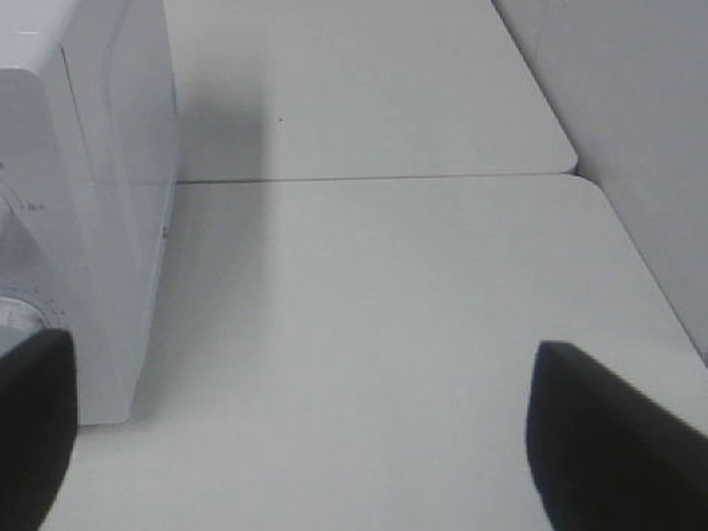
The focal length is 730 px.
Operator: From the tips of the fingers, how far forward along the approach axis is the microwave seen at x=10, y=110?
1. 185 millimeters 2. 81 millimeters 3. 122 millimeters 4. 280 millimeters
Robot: 1
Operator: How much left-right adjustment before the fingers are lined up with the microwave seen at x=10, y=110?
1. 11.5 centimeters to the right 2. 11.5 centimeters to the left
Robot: 2
